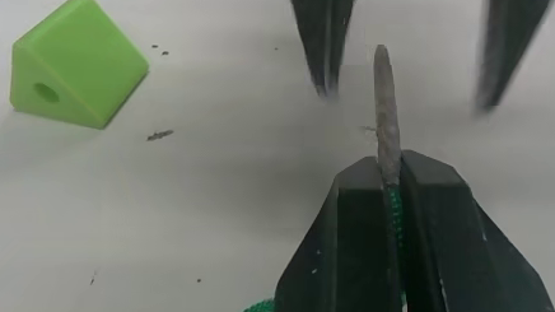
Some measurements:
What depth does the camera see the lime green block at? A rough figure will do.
I'd say 143 mm.
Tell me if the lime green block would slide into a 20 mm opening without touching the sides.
no
